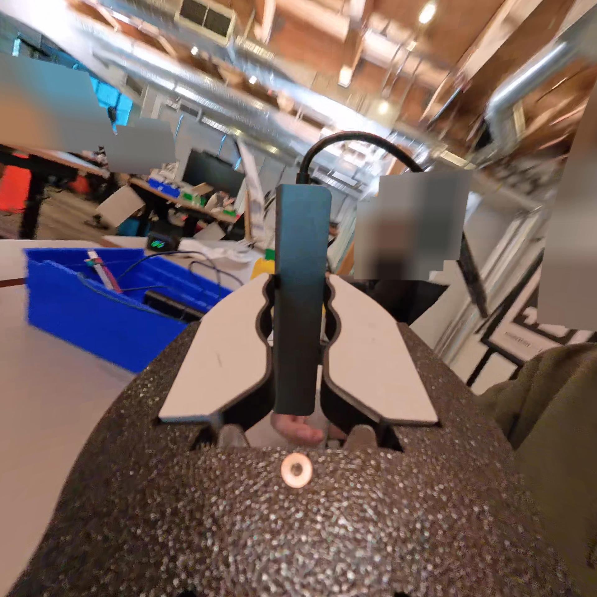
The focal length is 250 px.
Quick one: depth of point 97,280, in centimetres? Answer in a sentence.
The camera sees point 97,280 at a depth of 44 cm.
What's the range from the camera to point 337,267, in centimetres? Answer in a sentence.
Point 337,267 lies at roughly 434 cm from the camera.
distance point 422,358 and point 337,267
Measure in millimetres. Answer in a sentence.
Point 337,267 lies at a distance from point 422,358 of about 4348 mm.
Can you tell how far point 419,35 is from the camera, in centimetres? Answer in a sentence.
Measured from the camera, point 419,35 is 279 cm away.
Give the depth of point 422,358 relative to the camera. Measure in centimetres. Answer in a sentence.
Point 422,358 has a depth from the camera of 8 cm.
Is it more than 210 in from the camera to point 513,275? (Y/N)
N
